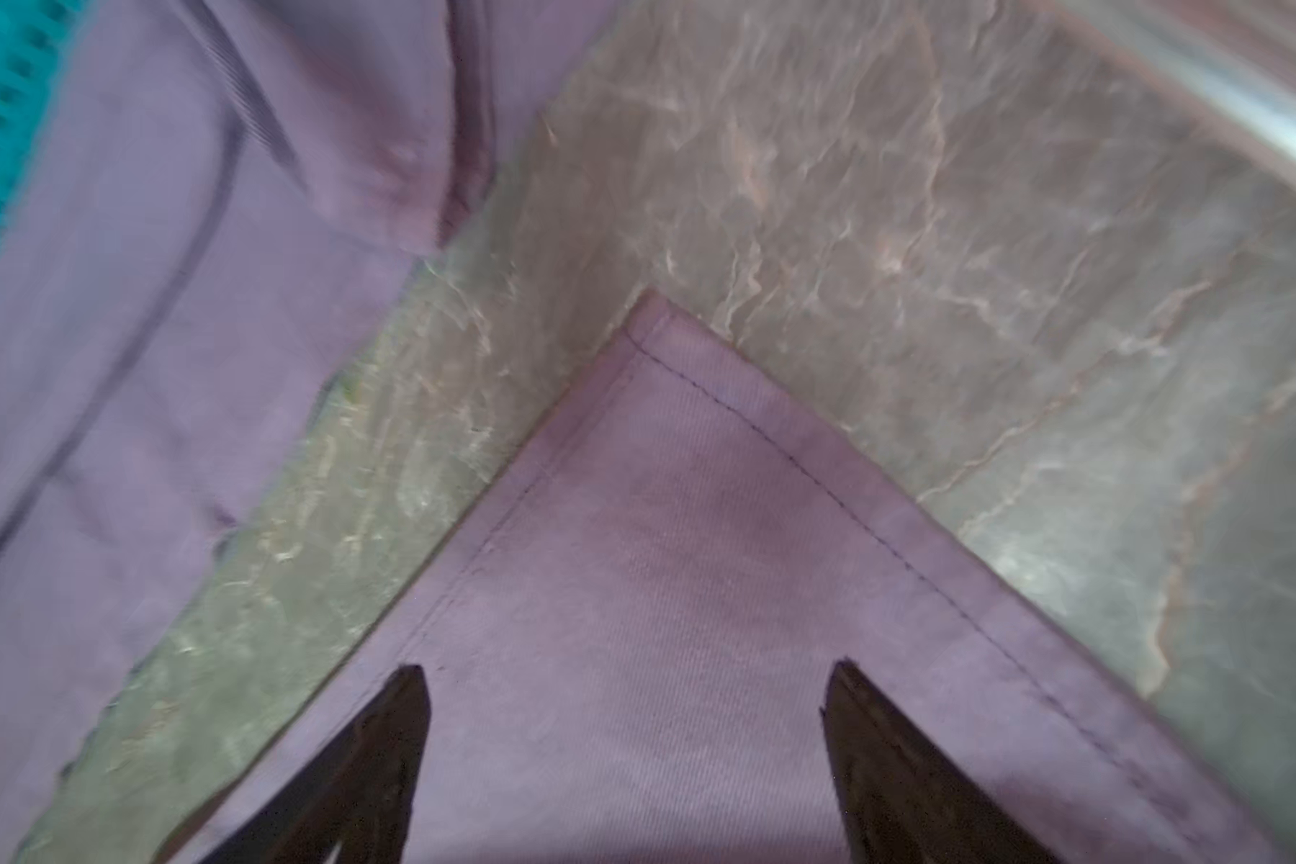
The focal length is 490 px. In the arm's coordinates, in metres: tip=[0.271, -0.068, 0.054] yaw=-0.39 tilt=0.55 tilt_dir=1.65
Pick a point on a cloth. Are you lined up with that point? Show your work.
Cloth: pixel (631, 619)
Going straight down, the gripper lands at: (667, 615)
Offset right in the image ≈ -0.011 m
Offset up in the image ≈ -0.002 m
Image right, in the arm's axes = (cos(yaw), sin(yaw)) = (cos(-0.39), sin(-0.39)) = (0.925, -0.380)
Image up, in the arm's axes = (-sin(yaw), cos(yaw)) = (0.380, 0.925)
Move = offset right · image right + offset up · image up = -0.011 · (0.925, -0.380) + (-0.002) · (0.380, 0.925) = (-0.011, 0.002) m
Target = tip + move = (0.271, -0.068) + (-0.011, 0.002) = (0.260, -0.066) m
Distance to move = √((-0.011)² + 0.002²) = 0.011 m
Lined up (within 0.02 m)? 0.011 < 0.02, so yes
